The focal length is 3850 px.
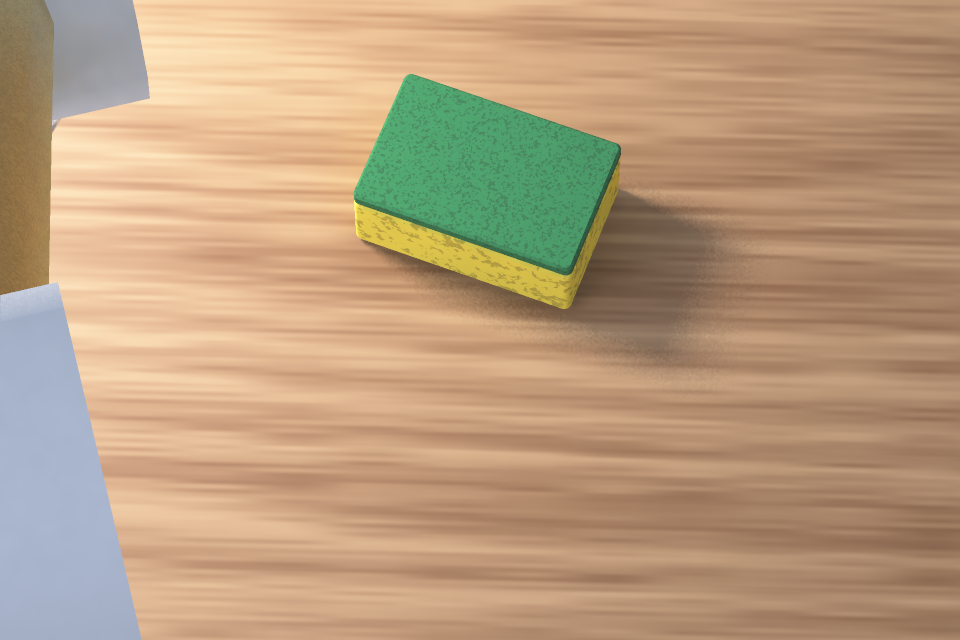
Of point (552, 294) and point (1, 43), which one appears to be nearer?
point (1, 43)

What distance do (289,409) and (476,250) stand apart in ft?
0.303

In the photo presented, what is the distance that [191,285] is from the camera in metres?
1.468

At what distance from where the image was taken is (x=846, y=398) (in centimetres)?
144.8

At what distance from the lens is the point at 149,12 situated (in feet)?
4.979

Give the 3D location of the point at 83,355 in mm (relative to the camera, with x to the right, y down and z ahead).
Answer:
(-150, 13, 1456)

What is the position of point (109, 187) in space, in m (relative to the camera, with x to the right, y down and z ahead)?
(-0.143, -0.051, 1.485)

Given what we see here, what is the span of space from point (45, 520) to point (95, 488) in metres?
0.011

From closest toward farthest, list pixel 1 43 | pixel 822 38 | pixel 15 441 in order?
pixel 15 441
pixel 1 43
pixel 822 38

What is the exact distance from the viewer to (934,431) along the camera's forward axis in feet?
4.733

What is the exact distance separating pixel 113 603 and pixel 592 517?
0.707 meters

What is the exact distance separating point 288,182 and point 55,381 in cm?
75.3

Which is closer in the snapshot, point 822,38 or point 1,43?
point 1,43

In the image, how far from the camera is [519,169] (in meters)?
1.447

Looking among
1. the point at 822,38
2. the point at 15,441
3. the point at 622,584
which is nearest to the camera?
the point at 15,441

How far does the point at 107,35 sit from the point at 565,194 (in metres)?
0.492

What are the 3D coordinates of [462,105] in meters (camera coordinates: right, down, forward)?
(-0.007, -0.081, 1.459)

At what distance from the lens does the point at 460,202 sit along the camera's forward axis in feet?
4.730

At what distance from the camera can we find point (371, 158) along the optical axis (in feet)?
4.755

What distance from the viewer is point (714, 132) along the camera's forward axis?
1.495 metres

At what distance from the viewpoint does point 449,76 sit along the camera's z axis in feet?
4.940
